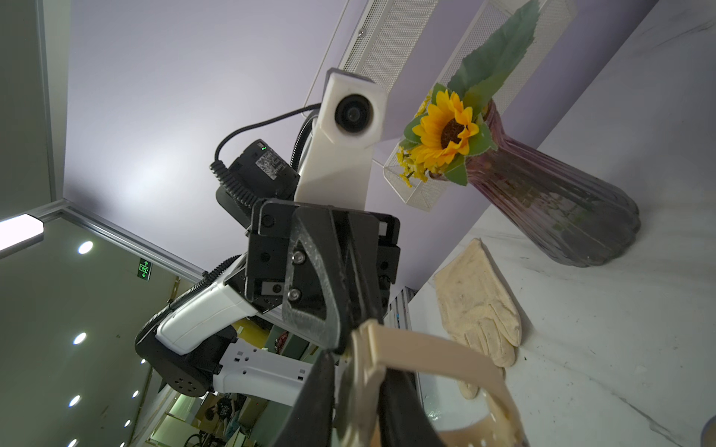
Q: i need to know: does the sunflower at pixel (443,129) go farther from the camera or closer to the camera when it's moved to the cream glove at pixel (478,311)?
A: farther
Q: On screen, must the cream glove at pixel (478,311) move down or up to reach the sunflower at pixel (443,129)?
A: up
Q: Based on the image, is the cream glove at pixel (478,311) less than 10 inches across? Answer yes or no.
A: yes
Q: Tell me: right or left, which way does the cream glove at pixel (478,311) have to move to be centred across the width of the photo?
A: left
